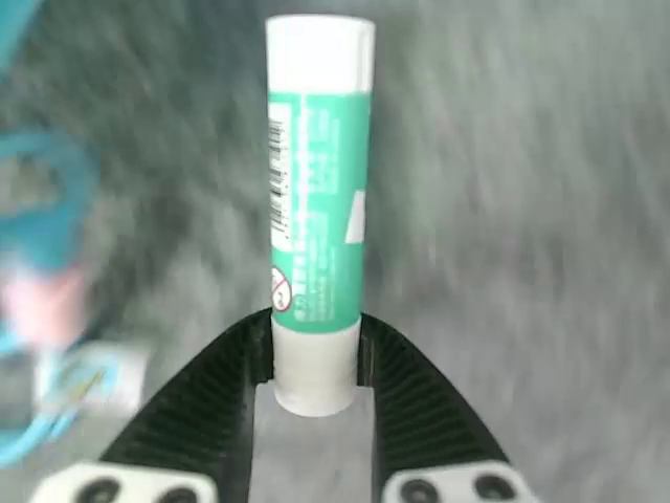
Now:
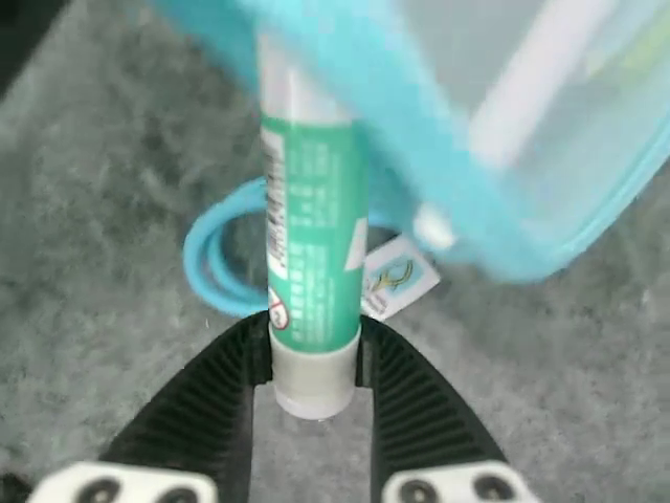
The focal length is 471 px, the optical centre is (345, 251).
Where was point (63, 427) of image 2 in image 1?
out of view
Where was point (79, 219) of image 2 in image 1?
out of view
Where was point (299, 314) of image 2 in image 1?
moved
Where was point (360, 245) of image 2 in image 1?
moved
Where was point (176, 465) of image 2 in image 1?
on the gripper
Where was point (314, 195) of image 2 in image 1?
moved
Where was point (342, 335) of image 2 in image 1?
moved
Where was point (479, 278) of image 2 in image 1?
hidden
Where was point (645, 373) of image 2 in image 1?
hidden
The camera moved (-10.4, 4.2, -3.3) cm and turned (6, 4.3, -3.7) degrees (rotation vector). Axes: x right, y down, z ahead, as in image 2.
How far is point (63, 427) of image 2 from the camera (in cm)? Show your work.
Same point in image 1: out of view, so can't triangulate
Estimated depth ≈ 19.3 cm
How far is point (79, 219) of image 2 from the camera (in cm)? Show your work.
Same point in image 1: out of view, so can't triangulate
Estimated depth ≈ 15.9 cm
